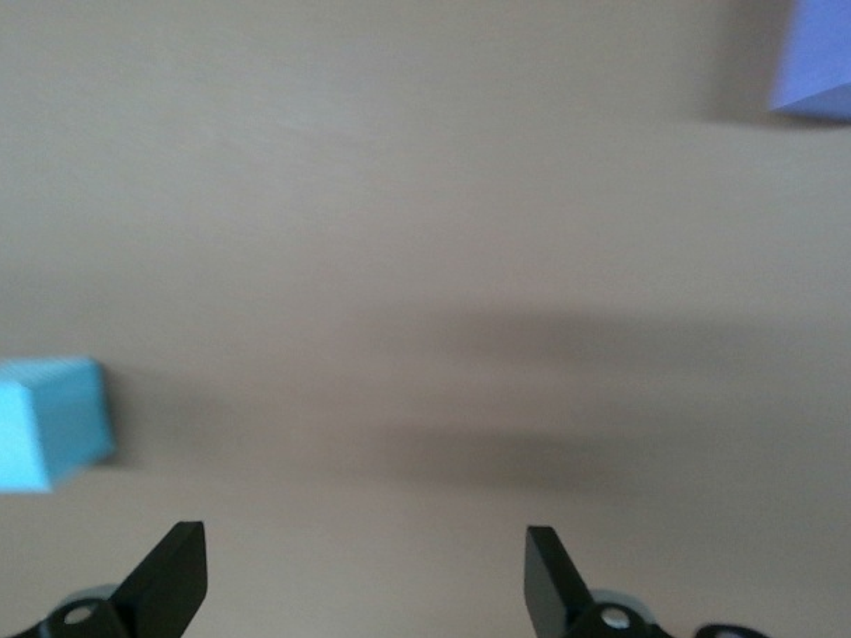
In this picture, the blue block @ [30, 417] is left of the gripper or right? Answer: It's left for the blue block @ [30, 417].
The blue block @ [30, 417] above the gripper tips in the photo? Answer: Yes.
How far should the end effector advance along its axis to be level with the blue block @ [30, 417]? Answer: 12.8 cm.
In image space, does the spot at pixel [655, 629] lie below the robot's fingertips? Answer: Yes.
